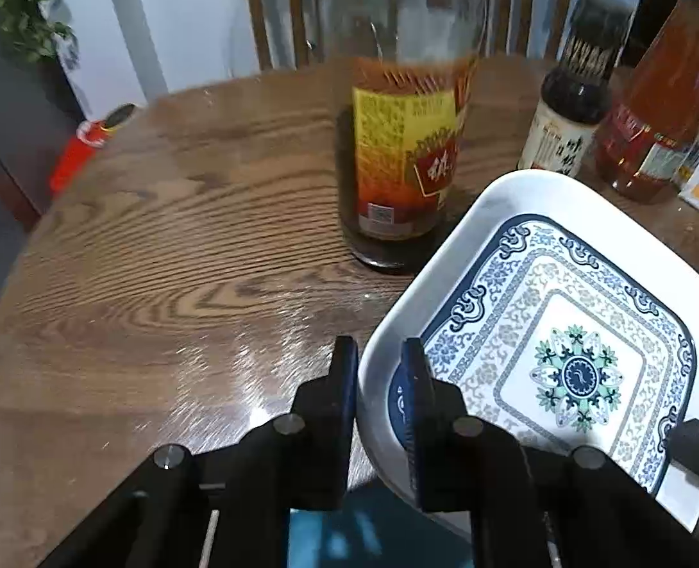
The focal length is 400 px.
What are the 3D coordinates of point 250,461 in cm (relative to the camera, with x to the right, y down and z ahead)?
(-2.0, 3.5, 7.0)

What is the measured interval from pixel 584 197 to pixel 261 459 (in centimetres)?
16.4

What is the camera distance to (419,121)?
5.39 inches

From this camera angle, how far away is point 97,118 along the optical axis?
0.975 m

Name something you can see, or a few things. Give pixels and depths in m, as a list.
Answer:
- tall sauce bottle (410, 88): 0.125 m
- white square dish (512, 210): 0.159 m
- wooden table (160, 229): 0.273 m
- blue-patterned square plate (570, 364): 0.133 m

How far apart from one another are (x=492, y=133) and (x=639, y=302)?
0.213 meters

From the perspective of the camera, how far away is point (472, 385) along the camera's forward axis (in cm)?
13.2

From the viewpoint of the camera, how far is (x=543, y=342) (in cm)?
13.7

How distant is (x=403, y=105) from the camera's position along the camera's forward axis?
13.0 centimetres

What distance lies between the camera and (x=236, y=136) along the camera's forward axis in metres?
0.320

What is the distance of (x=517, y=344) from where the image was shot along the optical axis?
137mm

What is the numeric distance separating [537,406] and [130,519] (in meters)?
0.131

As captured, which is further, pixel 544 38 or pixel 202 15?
pixel 544 38

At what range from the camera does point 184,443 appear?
0.195 metres

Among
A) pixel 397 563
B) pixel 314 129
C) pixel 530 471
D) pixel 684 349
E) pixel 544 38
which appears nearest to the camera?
pixel 530 471

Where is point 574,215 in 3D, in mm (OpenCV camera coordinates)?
(101, -30, 155)

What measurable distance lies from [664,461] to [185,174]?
36.6 cm

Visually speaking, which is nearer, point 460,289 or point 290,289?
point 460,289
